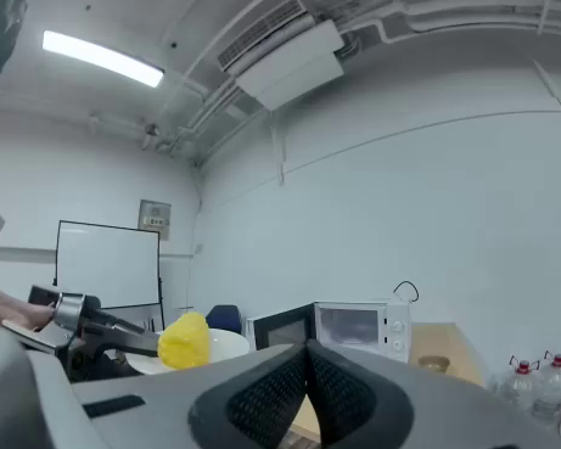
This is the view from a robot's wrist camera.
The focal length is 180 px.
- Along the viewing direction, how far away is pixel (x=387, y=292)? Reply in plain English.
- Maybe 0.94 meters.
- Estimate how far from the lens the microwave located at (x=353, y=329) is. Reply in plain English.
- Roughly 0.68 meters.
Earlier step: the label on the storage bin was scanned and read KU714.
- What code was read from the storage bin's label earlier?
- The code was KU714.
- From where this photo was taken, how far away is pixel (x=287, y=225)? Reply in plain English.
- About 1.56 meters from the camera.
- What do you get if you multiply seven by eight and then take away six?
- Seven times eight is 56, and taking away six leaves 50.
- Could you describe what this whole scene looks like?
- A robot's wrist camera looks across a plain white room, with dark gripper parts in the foreground and a microwave with its door open ahead. On the left, another gripper is by a bright yellow object in front of a white round dish, with a whiteboard behind. Pipes and a lit lamp are overhead, and clear bottles with red caps stand at the right edge.
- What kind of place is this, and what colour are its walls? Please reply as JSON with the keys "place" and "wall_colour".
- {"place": "indoor room", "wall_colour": "white"}
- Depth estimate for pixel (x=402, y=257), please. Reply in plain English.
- Roughly 0.93 meters from the viewpoint.
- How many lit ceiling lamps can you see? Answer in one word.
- One
